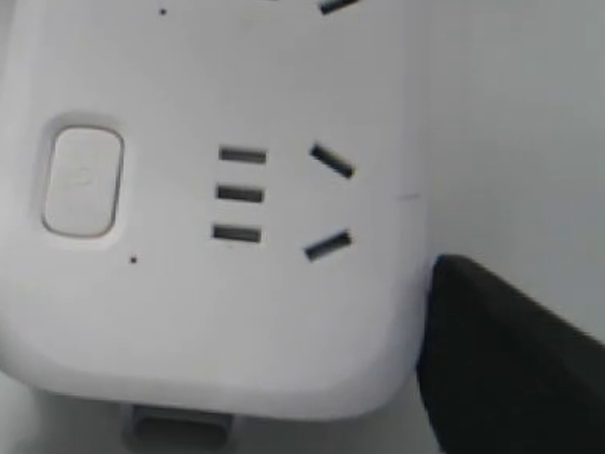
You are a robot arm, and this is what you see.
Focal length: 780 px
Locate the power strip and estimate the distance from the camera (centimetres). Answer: (209, 113), 11 centimetres
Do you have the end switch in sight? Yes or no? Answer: Yes
